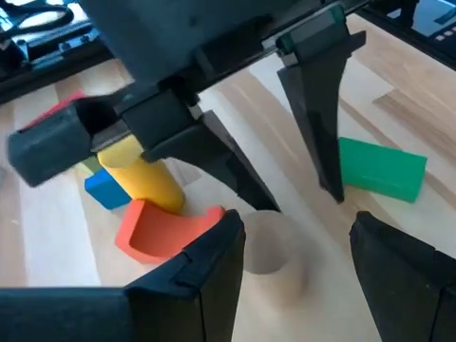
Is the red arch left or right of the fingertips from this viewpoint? left
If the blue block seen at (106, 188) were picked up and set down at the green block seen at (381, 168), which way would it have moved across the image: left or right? right
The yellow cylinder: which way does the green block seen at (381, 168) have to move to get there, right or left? left
